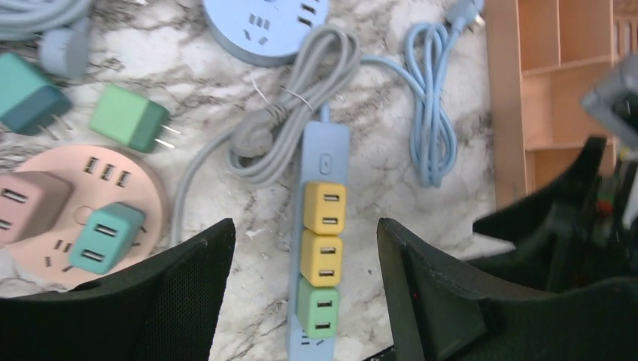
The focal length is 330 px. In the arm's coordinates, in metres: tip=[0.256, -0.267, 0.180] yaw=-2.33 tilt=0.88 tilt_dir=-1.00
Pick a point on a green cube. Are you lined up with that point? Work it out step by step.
Green cube: pixel (317, 298)
Going straight down, the gripper lands at: (262, 198)
Gap right in the picture ≈ 0.034 m
Gap up in the picture ≈ -0.075 m
Picture right, in the arm's axes = (cos(yaw), sin(yaw)) = (cos(-2.33), sin(-2.33)) = (-0.688, -0.725)
Picture up, in the arm's axes = (-sin(yaw), cos(yaw)) = (0.725, -0.688)
Move = gap right · picture right + gap up · picture up = 0.034 · (-0.688, -0.725) + (-0.075) · (0.725, -0.688) = (-0.078, 0.027) m
Goal = tip + move = (0.256, -0.267) + (-0.078, 0.027) = (0.178, -0.240) m
Length of the move = √((-0.078)² + 0.027²) = 0.083 m
Lined up (within 0.02 m)? 0.083 ≥ 0.02, so no
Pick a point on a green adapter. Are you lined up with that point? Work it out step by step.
Green adapter: pixel (129, 118)
Going straight down, the gripper lands at: (262, 198)
Gap right in the picture ≈ -0.106 m
Gap up in the picture ≈ 0.067 m
Picture right, in the arm's axes = (cos(yaw), sin(yaw)) = (cos(-2.33), sin(-2.33)) = (-0.688, -0.725)
Picture up, in the arm's axes = (-sin(yaw), cos(yaw)) = (0.725, -0.688)
Move = gap right · picture right + gap up · picture up = -0.106 · (-0.688, -0.725) + 0.067 · (0.725, -0.688) = (0.122, 0.031) m
Goal = tip + move = (0.256, -0.267) + (0.122, 0.031) = (0.378, -0.236) m
Length of the move = √(0.122² + 0.031²) = 0.126 m
Lined up (within 0.02 m)? 0.126 ≥ 0.02, so no
